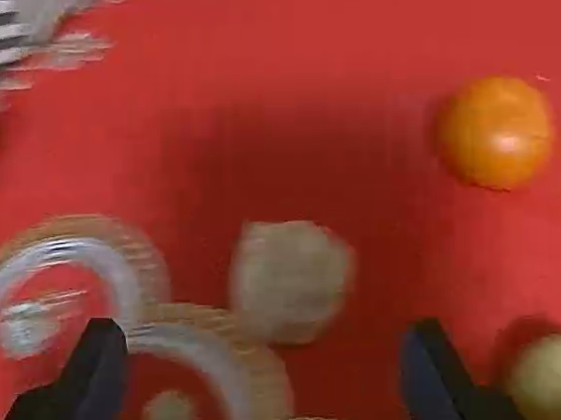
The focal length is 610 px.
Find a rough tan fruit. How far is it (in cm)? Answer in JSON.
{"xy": [559, 376], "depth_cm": 11.7}
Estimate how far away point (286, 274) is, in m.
0.155
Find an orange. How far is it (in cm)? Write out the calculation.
Pixel: (493, 130)
Edges: (494, 76), (494, 189)
Apparent span = 189 − 76 = 113 px
Physical span ≈ 3.1 cm
Depth = focal length × physical span / apparent span = 610 × 3.1 / 113 = 16.7 cm
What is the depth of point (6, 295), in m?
0.164
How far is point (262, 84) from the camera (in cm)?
20.4
